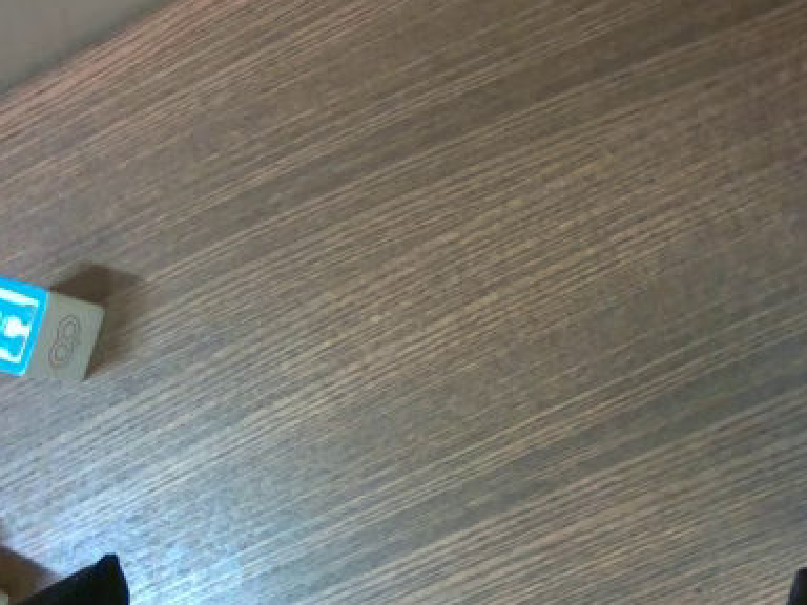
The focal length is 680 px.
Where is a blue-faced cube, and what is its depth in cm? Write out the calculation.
Pixel: (30, 328)
Opposite edges: (14, 375), (41, 289)
Span in pixels = √((41 − 14)² + (375 − 289)²) = 90 px
Real span ≈ 3.0 cm
Distance from the camera = focal length × real span ÷ span in pixels = 680 × 3.0 ÷ 90 = 22.7 cm
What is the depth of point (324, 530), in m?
0.236
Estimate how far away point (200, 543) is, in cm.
24.2
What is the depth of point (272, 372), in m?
0.245
